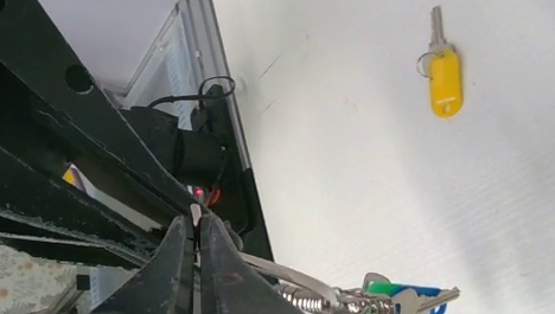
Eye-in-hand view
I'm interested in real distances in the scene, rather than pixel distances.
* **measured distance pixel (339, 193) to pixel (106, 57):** 55.5 centimetres
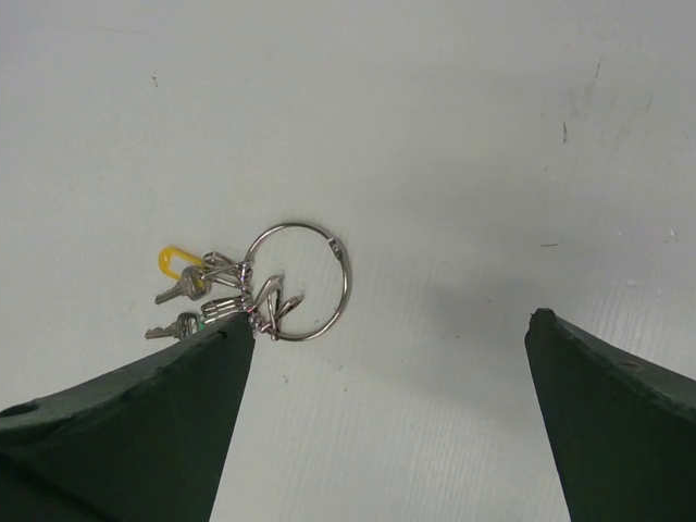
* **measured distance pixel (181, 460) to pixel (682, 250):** 27.0 centimetres
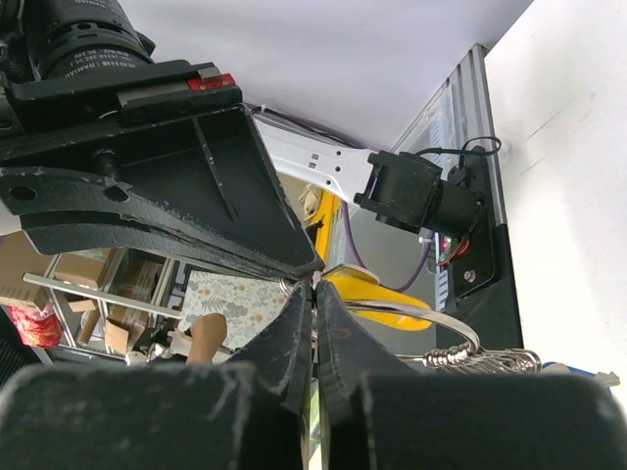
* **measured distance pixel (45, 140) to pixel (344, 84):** 65.7 centimetres
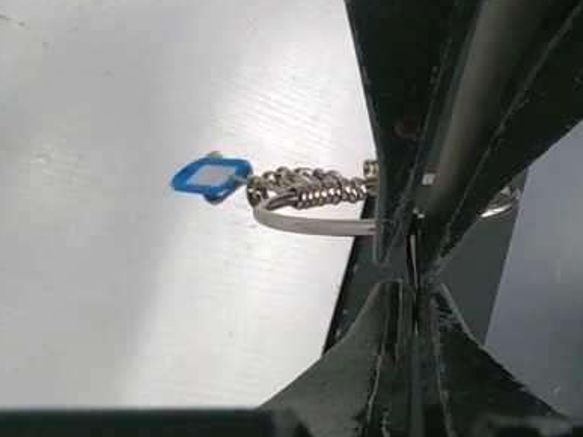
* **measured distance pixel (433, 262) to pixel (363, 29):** 6.8 centimetres
